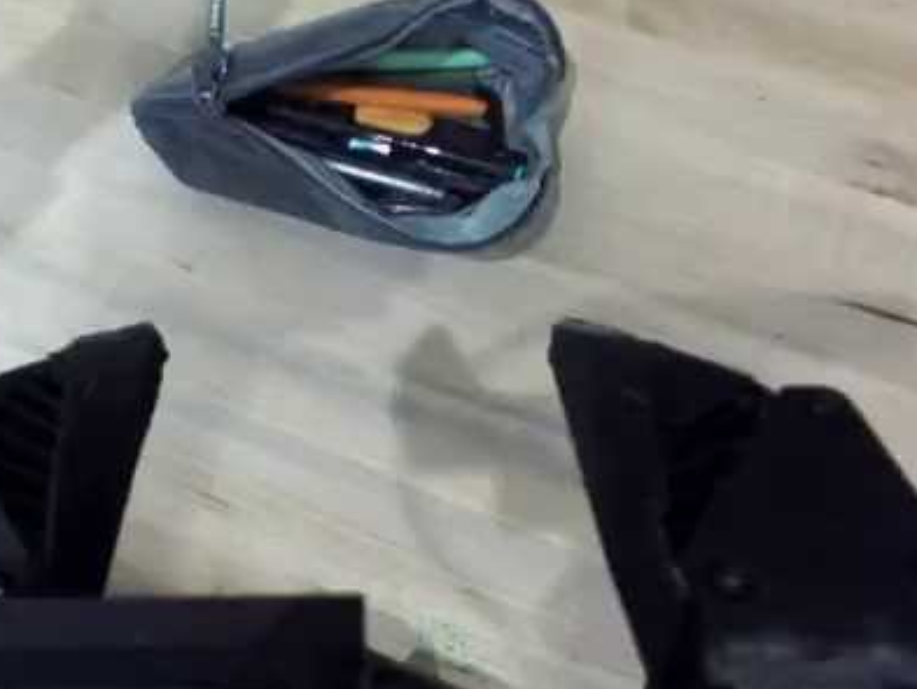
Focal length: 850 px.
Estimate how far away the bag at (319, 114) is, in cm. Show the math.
Actual span ≈ 22.3 cm
Edge pixels: (134, 114), (561, 114)
Span in the image = 561 - 134 = 427 px
Depth = focal length · actual span / span in the image = 850 · 22.3 / 427 = 44.4 cm
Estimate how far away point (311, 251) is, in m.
0.502
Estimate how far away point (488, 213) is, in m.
0.424
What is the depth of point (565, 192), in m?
0.476
